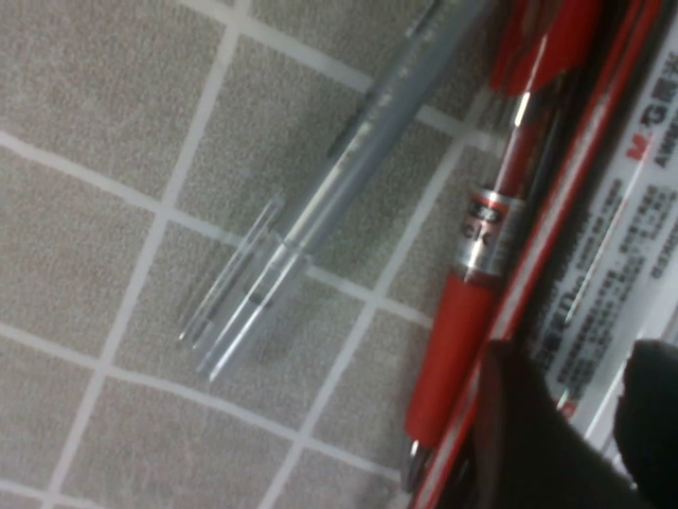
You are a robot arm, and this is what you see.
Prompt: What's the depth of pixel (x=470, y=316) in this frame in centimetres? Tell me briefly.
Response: The camera depth at pixel (x=470, y=316) is 13.0 centimetres.

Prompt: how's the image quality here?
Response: dim and a bit blurry

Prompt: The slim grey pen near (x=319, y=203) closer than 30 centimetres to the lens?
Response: Yep.

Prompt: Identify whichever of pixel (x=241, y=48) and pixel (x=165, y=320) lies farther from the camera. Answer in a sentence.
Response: As for pixel (x=241, y=48) and pixel (x=165, y=320), the farther away is pixel (x=165, y=320).

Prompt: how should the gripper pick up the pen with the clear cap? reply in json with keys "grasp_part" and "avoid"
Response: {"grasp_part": "middle of the barrel, with the fingers closing across its width", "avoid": "pulling on the cap, since it could come off"}

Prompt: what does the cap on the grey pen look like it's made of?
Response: it looks like clear, see-through plastic.

